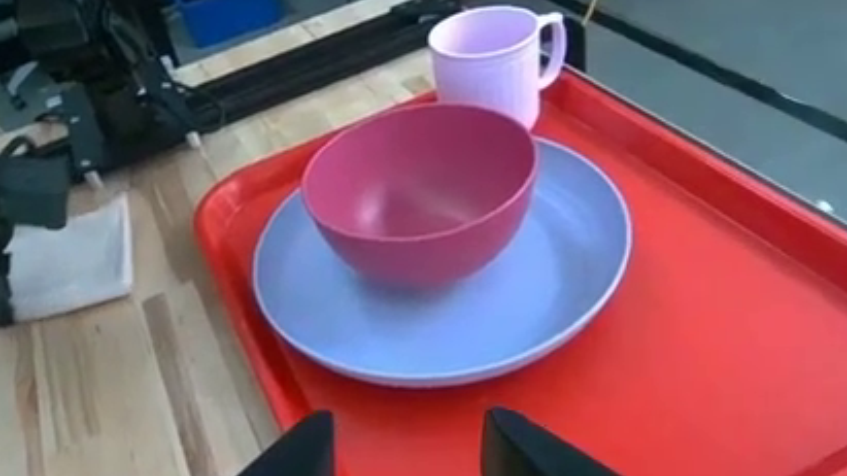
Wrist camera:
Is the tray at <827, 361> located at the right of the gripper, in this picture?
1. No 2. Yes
2
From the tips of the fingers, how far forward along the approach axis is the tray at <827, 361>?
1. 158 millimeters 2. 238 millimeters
2
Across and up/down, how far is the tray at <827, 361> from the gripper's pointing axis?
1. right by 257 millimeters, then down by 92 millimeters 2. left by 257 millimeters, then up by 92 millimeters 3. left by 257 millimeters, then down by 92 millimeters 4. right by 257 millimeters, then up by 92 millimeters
1
